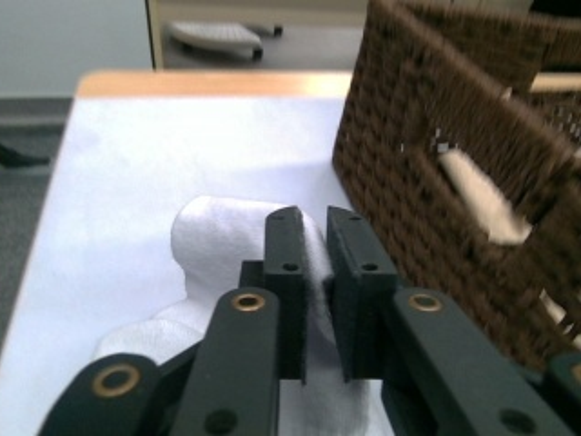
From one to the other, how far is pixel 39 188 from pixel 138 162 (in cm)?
101.7

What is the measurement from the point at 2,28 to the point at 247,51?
104.1 cm

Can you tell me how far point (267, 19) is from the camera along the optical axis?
53.76 inches

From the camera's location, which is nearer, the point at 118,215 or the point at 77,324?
the point at 77,324

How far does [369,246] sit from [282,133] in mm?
269

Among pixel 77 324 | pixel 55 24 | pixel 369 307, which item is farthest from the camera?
pixel 55 24

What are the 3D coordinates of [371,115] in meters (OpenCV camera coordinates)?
(0.051, -0.065, 0.252)

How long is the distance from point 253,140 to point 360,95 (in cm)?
10.3

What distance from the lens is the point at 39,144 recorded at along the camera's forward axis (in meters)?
1.244

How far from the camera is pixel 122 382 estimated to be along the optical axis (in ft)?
0.180

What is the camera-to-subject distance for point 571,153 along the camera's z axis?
0.132m

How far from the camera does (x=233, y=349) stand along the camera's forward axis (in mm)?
59

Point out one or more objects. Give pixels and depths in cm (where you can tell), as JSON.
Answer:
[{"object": "white sock", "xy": [216, 233]}, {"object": "basket", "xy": [467, 128], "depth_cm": 17.2}]

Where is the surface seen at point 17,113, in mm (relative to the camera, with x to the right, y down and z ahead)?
(-947, -362, 1309)

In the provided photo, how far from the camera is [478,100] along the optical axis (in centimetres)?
16.6

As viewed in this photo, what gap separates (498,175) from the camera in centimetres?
15.7

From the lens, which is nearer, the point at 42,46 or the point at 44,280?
the point at 44,280

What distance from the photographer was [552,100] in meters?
0.325
